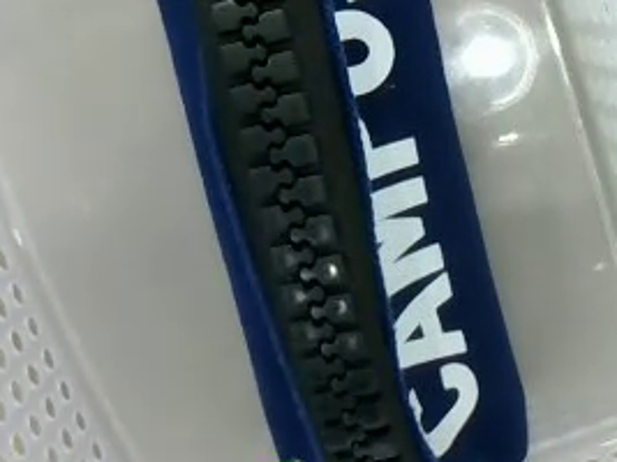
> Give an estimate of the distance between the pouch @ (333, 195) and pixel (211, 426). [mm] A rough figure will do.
146 mm
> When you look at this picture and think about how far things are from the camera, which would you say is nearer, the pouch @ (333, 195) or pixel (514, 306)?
The pouch @ (333, 195)
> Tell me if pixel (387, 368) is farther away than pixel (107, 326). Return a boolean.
False
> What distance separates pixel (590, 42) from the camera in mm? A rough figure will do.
218 mm
